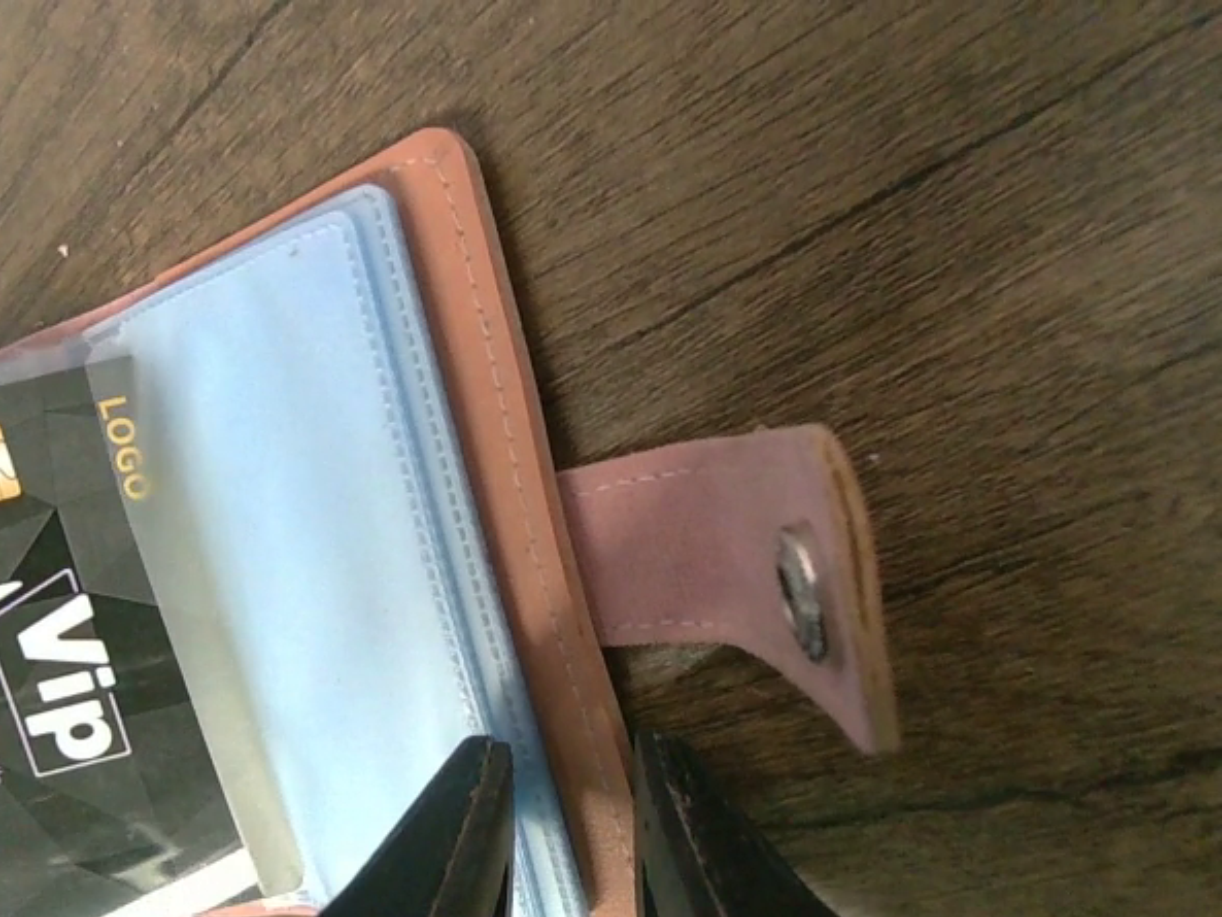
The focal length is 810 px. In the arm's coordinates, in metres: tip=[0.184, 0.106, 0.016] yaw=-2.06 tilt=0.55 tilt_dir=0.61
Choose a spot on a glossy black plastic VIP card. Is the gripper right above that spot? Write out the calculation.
Glossy black plastic VIP card: at (64, 798)
Spot straight below the gripper: (585, 771)
Error right in the picture ~ -0.083 m
Error up in the picture ~ -0.019 m
Picture right, in the arm's axes = (cos(yaw), sin(yaw)) = (cos(-2.06), sin(-2.06)) = (-0.470, -0.883)
Picture up, in the arm's axes = (-sin(yaw), cos(yaw)) = (0.883, -0.470)
Move = error right * picture right + error up * picture up = -0.083 * (-0.470, -0.883) + (-0.019) * (0.883, -0.470) = (0.022, 0.082) m
Target = tip + move = (0.184, 0.106) + (0.022, 0.082) = (0.206, 0.188) m
Length of the move = sqrt(0.022**2 + 0.082**2) = 0.085 m
Lined up (within 0.02 m)? 0.085 >= 0.02, so no
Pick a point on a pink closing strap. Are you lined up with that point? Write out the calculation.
Pink closing strap: at (679, 524)
Spot straight below the gripper: (585, 771)
Error right in the picture ~ 0.010 m
Error up in the picture ~ 0.032 m
Picture right, in the arm's axes = (cos(yaw), sin(yaw)) = (cos(-2.06), sin(-2.06)) = (-0.470, -0.883)
Picture up, in the arm's axes = (-sin(yaw), cos(yaw)) = (0.883, -0.470)
Move = error right * picture right + error up * picture up = 0.010 * (-0.470, -0.883) + 0.032 * (0.883, -0.470) = (0.024, -0.024) m
Target = tip + move = (0.184, 0.106) + (0.024, -0.024) = (0.208, 0.082) m
Length of the move = sqrt(0.024**2 + (-0.024)**2) = 0.034 m
Lined up (within 0.02 m)? 0.034 >= 0.02, so no
